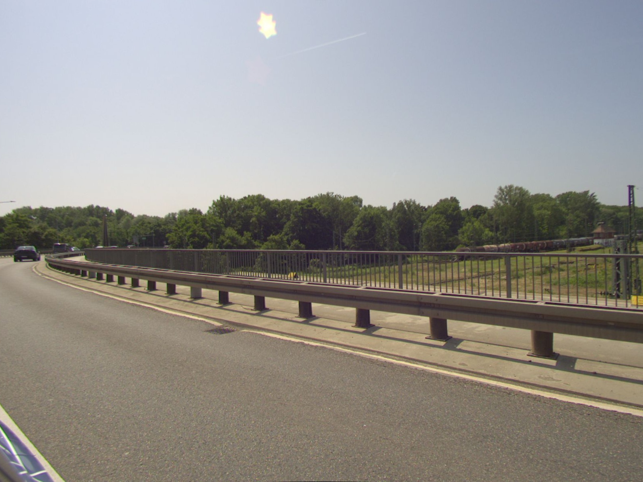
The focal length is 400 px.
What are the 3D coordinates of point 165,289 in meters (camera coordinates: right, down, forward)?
(-4.28, 1.29, 11.02)

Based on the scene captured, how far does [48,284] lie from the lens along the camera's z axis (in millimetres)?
17226

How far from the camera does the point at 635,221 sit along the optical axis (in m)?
48.0

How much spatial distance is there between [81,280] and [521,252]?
658 inches

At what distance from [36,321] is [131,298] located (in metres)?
3.12

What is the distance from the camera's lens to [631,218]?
48153 millimetres

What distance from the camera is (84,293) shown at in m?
12.9

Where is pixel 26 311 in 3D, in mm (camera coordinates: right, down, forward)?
(-7060, 1643, 9619)

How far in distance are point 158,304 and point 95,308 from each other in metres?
1.66

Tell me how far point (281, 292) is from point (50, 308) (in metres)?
6.81

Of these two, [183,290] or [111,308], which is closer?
[111,308]

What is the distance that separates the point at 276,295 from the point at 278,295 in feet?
0.19

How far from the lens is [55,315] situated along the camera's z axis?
886 centimetres

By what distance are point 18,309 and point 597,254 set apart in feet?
40.9

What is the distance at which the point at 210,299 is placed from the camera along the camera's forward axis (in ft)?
32.5

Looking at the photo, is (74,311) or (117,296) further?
(117,296)

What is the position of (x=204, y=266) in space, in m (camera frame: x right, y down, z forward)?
(-4.47, 0.94, 15.34)

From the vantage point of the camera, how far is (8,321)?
27.2 feet

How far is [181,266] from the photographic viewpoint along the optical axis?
1642cm

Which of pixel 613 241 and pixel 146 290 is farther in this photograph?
pixel 613 241

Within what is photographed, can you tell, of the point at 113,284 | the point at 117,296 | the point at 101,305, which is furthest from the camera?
the point at 113,284

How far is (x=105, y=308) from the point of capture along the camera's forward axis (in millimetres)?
9851

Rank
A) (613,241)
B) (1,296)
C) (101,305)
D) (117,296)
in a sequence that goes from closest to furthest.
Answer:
1. (101,305)
2. (117,296)
3. (1,296)
4. (613,241)
